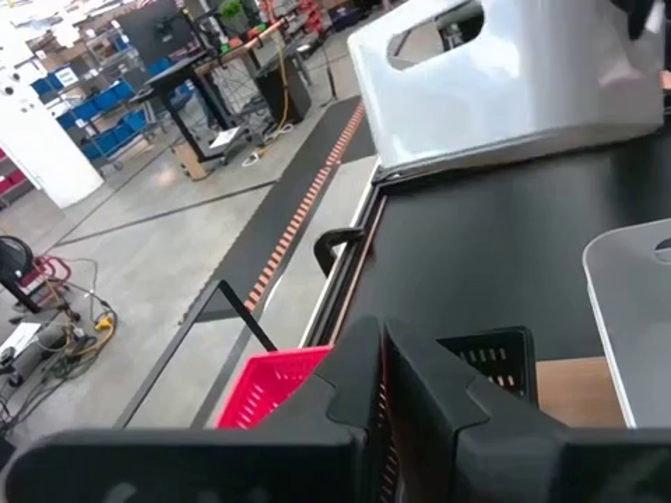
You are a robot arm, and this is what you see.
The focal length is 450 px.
Question: What's the depth of pixel (x=269, y=231) in this frame? Give it in feet. A rough figure will do.
Answer: 9

Question: How far from pixel (x=154, y=421) is pixel (x=489, y=273)? Give it in feet. A rough figure will do.
Answer: 6

Question: I'd like the distance from the camera to pixel (x=154, y=421). Give it in feet. A rough figure will do.
Answer: 6

Question: How far would I have to move to get from pixel (x=144, y=186) to pixel (x=614, y=234) in a straight line? Give it in feet. A rough figure will do.
Answer: 18

